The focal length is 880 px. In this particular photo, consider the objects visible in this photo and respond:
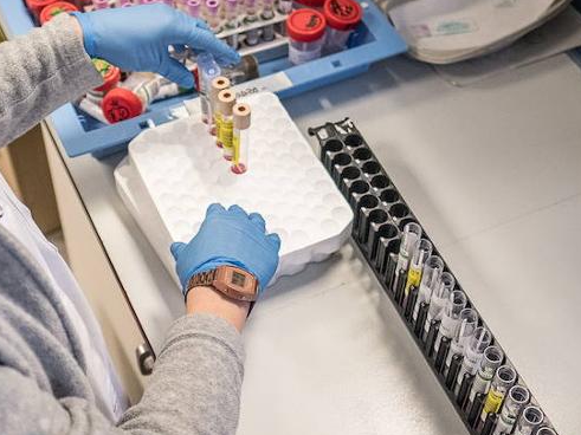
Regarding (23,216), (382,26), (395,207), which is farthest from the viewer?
(382,26)

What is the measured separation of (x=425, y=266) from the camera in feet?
3.23

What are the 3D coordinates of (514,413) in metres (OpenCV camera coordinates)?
(0.21, 0.19, 0.88)

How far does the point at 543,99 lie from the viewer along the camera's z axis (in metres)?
1.27

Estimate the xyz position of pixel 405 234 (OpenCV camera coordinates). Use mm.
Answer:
(126, 19, 999)

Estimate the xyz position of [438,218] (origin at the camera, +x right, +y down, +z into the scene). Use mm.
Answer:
(184, 0, 1133)

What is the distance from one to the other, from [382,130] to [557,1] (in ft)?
1.10

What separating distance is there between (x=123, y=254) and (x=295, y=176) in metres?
0.23

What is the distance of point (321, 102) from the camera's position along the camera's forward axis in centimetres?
126

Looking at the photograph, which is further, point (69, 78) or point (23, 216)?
point (69, 78)

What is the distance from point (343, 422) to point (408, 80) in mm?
550

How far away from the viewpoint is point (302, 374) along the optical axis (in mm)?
987

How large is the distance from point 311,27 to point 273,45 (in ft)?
0.22

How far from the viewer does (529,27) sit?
4.21 ft

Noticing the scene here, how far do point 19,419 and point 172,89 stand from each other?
0.74 meters

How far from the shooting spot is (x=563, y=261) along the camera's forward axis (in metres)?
1.10

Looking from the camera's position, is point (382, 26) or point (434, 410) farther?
point (382, 26)

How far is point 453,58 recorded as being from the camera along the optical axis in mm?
1278

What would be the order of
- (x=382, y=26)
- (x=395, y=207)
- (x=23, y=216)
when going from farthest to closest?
1. (x=382, y=26)
2. (x=395, y=207)
3. (x=23, y=216)

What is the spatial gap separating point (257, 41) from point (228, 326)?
59 centimetres

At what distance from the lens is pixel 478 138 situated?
1.22m

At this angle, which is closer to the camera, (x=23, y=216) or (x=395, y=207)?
(x=23, y=216)

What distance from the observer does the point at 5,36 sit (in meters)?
1.39
